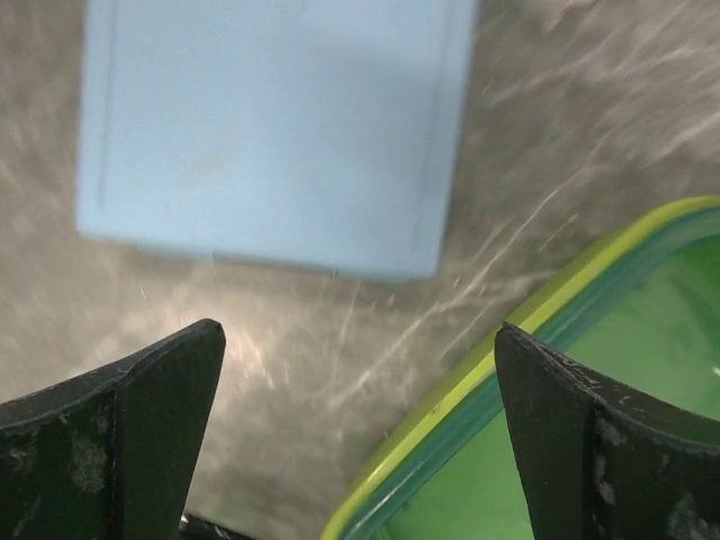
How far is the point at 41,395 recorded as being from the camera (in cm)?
9.1

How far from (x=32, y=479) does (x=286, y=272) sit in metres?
0.28

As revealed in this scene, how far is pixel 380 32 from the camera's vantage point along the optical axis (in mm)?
245

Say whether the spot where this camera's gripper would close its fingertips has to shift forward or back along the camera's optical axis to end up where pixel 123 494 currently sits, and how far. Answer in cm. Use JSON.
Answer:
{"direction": "back", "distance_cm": 5.7}

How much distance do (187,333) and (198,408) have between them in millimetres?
21

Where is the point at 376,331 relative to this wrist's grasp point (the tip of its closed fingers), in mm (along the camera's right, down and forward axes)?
(13, 26, 202)

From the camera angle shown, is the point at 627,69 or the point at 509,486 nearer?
the point at 627,69

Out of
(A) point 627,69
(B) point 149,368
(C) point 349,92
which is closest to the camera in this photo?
(B) point 149,368

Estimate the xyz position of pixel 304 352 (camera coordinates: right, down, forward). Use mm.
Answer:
(-40, 60, 353)

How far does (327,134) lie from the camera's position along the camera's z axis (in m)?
0.25

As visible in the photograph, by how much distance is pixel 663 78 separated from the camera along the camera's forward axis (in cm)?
33.4

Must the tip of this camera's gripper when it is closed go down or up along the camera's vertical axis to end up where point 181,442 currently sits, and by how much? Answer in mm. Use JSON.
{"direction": "down", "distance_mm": 24}

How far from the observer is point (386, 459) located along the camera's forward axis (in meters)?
0.28

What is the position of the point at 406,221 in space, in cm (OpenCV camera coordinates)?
(2.5, -2.6, 25.9)

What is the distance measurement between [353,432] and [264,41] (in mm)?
267

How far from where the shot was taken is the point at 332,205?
0.26 meters

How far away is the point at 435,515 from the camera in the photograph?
372mm

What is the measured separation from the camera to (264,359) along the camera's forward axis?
353mm

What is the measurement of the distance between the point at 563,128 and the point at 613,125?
3.7cm

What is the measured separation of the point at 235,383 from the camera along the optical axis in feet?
1.16

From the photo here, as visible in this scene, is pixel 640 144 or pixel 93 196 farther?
pixel 640 144

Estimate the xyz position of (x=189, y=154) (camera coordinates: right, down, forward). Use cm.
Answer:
(-8.6, -5.9, 25.0)

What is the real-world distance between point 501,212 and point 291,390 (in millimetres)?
199

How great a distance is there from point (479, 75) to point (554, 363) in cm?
27.6

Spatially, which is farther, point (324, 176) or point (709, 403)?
point (709, 403)

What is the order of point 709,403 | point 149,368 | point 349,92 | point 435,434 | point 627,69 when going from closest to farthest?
point 149,368, point 349,92, point 435,434, point 627,69, point 709,403

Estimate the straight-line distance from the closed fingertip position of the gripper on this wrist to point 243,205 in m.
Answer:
0.13
